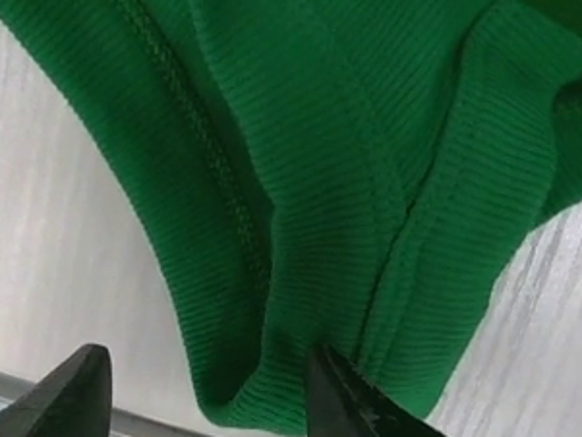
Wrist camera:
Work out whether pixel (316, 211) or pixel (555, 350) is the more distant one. Pixel (555, 350)
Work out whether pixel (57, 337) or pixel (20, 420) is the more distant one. Pixel (57, 337)
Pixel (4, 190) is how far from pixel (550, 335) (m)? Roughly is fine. 0.13 meters
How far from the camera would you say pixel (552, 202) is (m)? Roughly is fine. 0.16 meters
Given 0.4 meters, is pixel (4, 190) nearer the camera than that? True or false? True
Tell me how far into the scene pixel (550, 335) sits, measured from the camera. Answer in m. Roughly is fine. 0.17 meters
